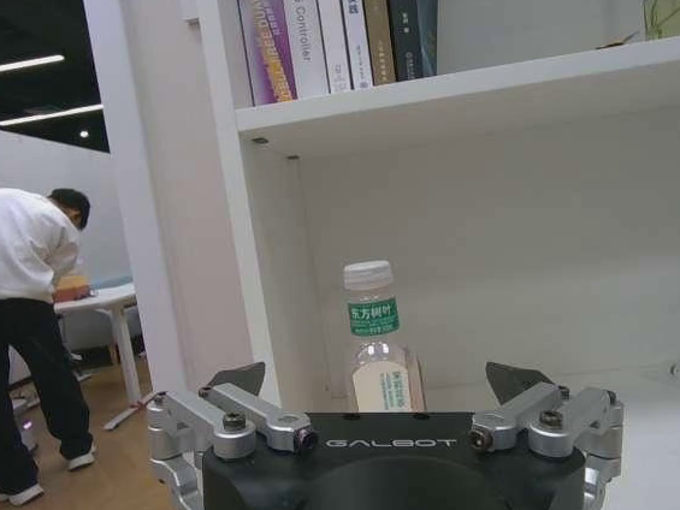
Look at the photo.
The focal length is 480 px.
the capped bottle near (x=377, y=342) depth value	0.39 meters
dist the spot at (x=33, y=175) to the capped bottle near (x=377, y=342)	4.61 meters
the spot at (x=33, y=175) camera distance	4.08 meters
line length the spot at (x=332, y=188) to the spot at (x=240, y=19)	0.24 meters
